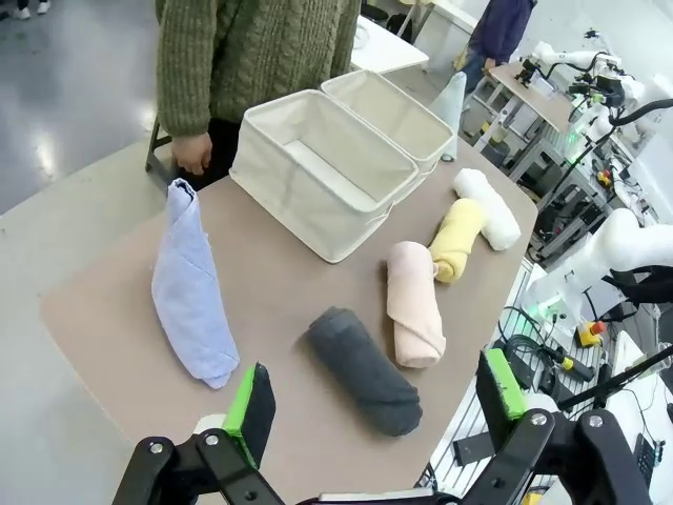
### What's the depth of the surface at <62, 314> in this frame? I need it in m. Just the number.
0.446

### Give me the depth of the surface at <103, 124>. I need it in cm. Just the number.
176.9

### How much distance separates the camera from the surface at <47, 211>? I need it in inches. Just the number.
53.8

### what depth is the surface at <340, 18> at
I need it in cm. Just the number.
75.0

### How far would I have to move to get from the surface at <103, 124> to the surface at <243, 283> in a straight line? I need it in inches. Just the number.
71.8

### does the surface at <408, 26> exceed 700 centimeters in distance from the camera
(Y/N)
N

